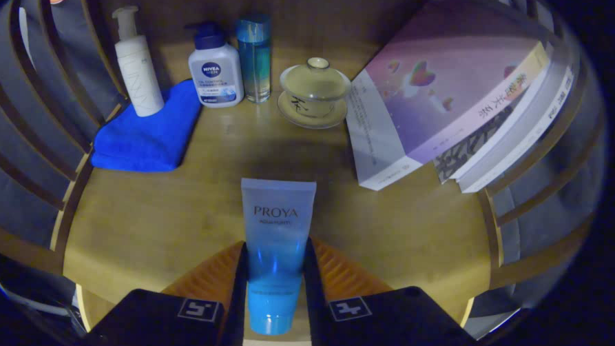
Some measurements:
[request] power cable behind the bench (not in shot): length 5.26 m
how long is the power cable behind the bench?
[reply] The power cable behind the bench is 5.26 m long.
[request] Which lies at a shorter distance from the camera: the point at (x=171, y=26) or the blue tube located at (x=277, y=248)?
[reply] The blue tube located at (x=277, y=248)
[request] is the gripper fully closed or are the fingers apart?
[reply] The fingers are apart, closed only as far as the item between them allows.
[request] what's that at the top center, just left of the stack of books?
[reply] a lidded cup on a saucer
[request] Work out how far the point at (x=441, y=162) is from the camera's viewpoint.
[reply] Approx. 24.3 cm
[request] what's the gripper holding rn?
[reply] a blue PROYA tube
